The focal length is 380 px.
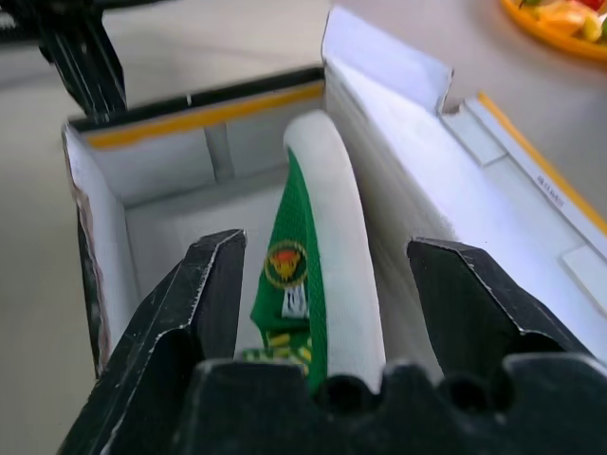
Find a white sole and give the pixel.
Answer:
(340,246)

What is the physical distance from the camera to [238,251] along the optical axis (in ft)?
0.301

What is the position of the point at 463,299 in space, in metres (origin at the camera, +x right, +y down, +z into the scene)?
(0.033, 0.014, 0.074)

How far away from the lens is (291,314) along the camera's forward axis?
0.525ft

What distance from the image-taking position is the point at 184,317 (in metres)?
0.061

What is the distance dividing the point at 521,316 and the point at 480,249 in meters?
0.019

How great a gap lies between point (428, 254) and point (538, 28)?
0.374 metres

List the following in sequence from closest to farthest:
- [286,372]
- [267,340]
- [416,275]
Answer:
[286,372]
[416,275]
[267,340]

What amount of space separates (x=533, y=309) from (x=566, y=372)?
0.011 meters

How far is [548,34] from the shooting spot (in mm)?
341

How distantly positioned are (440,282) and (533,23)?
0.384 m

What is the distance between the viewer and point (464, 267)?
0.242 feet

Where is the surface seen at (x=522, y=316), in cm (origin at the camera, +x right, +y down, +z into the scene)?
(3.7, 1.5, 6.2)

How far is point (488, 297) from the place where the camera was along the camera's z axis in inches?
2.60

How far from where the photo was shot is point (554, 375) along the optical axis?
0.056 metres

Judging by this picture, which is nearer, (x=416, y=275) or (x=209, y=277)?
(x=209, y=277)

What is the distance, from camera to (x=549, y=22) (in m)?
0.341

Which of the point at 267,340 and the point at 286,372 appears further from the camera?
the point at 267,340
